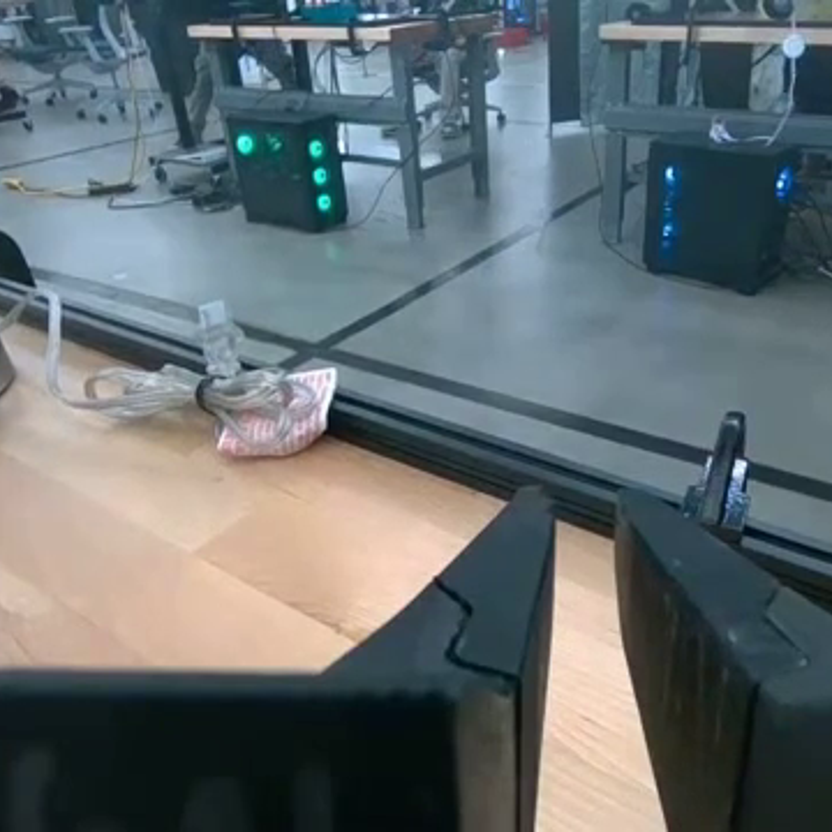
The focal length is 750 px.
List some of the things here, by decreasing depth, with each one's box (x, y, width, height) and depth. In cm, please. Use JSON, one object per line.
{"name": "black computer tower", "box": [226, 111, 121, 120], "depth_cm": 309.3}
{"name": "workbench", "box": [187, 14, 312, 215], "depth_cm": 247.8}
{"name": "black computer tower", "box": [645, 134, 155, 160], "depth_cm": 244.0}
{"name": "red and white packet", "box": [217, 367, 120, 91], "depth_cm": 39.4}

